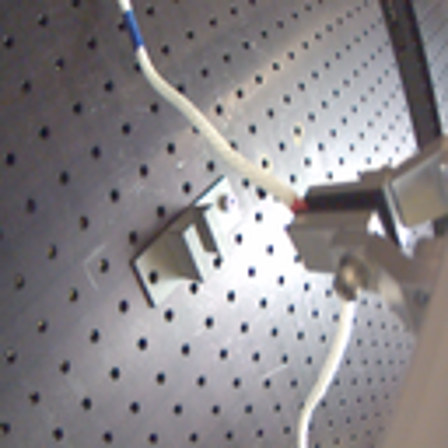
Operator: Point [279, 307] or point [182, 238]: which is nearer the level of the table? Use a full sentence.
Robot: Of point [279, 307] and point [182, 238], point [279, 307] is lower.
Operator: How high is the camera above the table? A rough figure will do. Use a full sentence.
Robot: The lens's height over the table is 227 mm.
